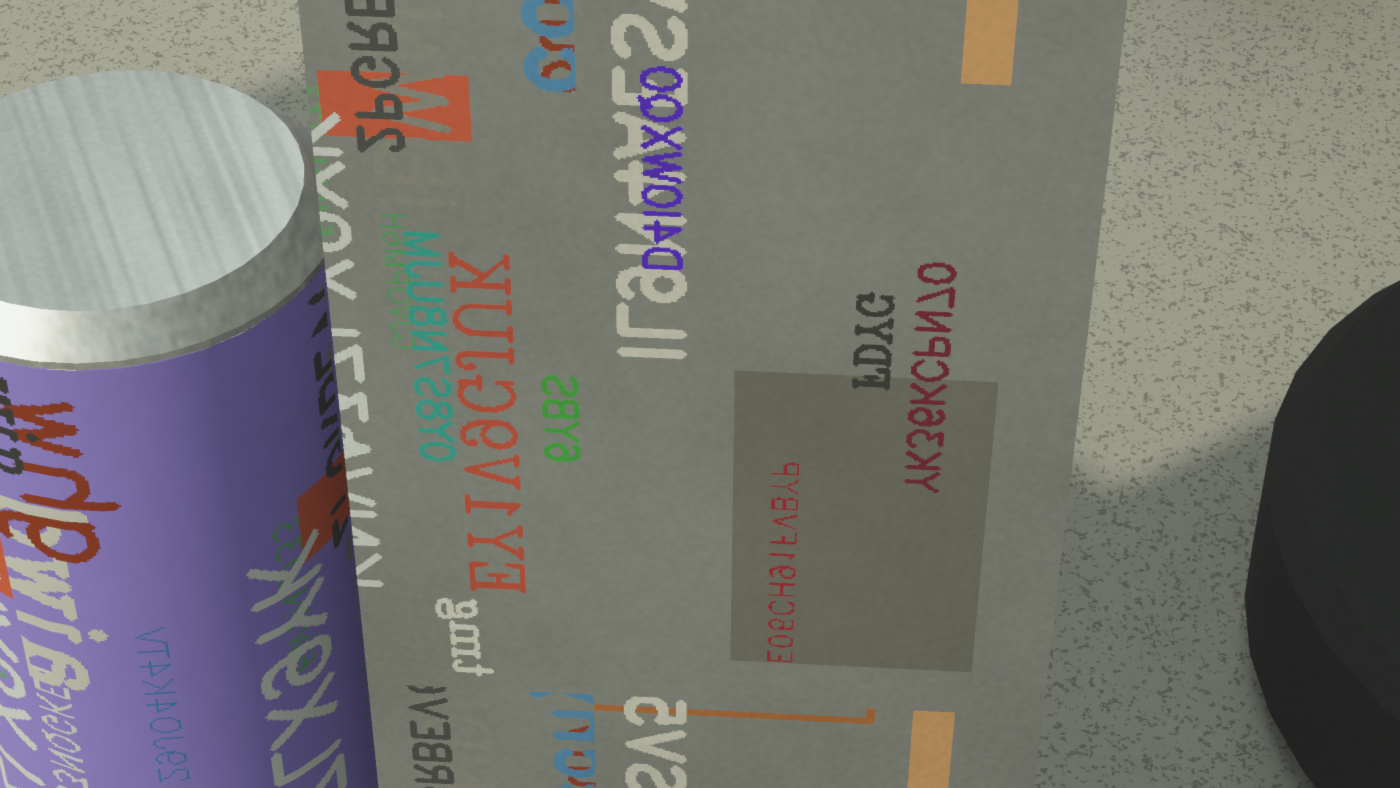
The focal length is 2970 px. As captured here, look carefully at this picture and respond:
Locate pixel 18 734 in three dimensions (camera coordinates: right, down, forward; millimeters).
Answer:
(-85, 42, 371)

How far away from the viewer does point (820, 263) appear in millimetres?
280

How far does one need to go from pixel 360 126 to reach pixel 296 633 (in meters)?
0.105

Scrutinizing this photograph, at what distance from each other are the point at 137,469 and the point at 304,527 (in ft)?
0.087

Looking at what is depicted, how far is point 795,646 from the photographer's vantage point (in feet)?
1.034

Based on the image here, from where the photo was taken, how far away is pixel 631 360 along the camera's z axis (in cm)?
29.0

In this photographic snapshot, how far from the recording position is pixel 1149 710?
46.0cm

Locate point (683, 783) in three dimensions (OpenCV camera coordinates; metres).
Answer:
(-0.002, 0.043, 0.331)

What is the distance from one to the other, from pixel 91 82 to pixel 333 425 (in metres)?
0.050

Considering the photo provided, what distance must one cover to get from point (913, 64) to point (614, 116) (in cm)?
2.8

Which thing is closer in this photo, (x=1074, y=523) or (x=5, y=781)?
(x=5, y=781)

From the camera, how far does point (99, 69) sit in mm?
587

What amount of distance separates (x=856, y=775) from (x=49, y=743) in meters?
0.105

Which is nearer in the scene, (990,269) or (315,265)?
(990,269)

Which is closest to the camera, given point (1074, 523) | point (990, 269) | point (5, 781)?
point (990, 269)

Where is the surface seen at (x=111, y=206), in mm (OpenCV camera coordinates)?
(-67, -21, 337)

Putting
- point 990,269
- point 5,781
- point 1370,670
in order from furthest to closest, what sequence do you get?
1. point 1370,670
2. point 5,781
3. point 990,269

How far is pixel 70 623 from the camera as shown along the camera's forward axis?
1.149 feet

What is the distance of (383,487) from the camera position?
30.4 centimetres

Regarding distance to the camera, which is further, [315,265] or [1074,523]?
[1074,523]

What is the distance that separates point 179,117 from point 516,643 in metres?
0.079

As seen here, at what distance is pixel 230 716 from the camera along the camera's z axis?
14.30 inches

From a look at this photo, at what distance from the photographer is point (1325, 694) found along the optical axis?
1.420 feet
